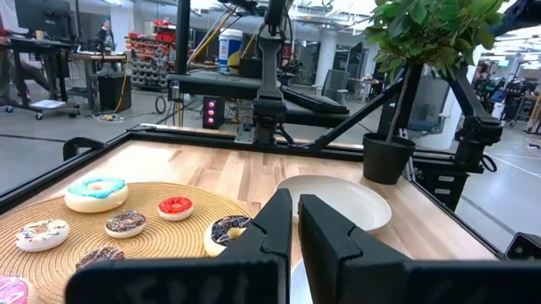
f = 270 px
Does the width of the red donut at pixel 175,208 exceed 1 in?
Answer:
Yes
